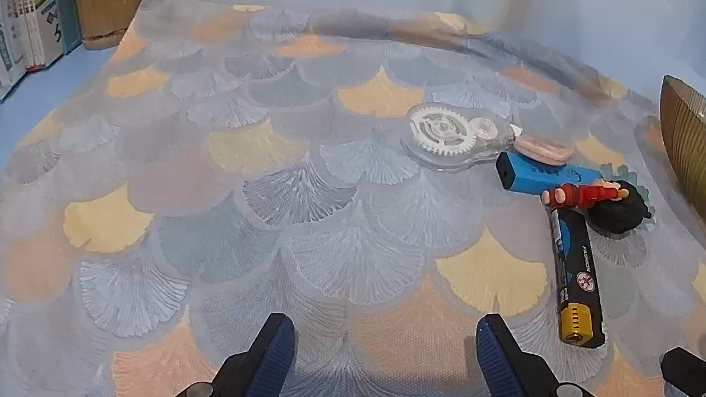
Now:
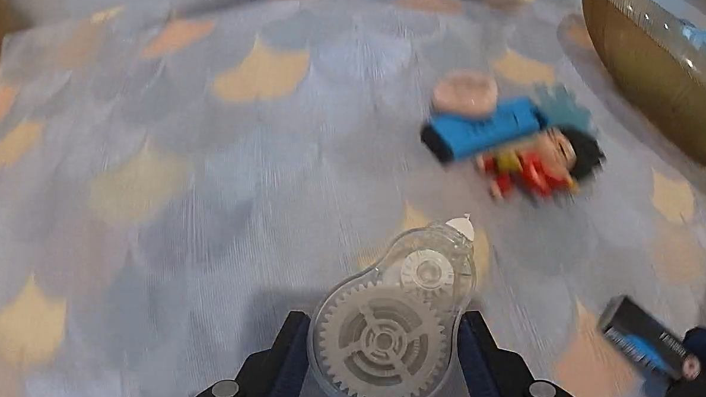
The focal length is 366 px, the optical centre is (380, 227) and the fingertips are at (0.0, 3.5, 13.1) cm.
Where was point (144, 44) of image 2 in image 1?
[279, 44]
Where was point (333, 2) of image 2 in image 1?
[450, 56]
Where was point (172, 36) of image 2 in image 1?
[306, 45]
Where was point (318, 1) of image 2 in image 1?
[437, 53]
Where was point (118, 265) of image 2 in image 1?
[218, 200]
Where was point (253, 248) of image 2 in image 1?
[348, 223]
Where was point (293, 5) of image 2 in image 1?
[416, 50]
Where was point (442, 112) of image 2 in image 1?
[516, 150]
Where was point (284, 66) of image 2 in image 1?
[401, 95]
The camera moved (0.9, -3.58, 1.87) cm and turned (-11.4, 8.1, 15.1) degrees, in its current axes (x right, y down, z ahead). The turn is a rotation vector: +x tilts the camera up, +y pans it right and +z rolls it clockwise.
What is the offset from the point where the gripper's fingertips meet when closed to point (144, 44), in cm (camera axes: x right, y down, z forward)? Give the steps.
Same point in image 1: (279, 44)
Lens distortion: too large to triangulate
Depth ~ 20.0 cm
Right of the camera ~ -17.2 cm
Down from the camera ~ -13.3 cm
Offset = (right, down, depth) - fingertips = (-17.2, -13.3, 20.0) - (0.0, 3.5, 13.1) = (-17.2, -16.8, 6.9) cm
Would closing now pinch that exact spot? no
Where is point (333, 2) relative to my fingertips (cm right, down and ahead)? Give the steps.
Same point in image 1: (450, 56)
Lens distortion: too large to triangulate
Depth ~ 22.3 cm
Right of the camera ~ -3.4 cm
Down from the camera ~ -16.0 cm
Offset = (right, down, depth) - fingertips = (-3.4, -16.0, 22.3) - (0.0, 3.5, 13.1) = (-3.4, -19.5, 9.2) cm
Would closing now pinch that exact spot? no
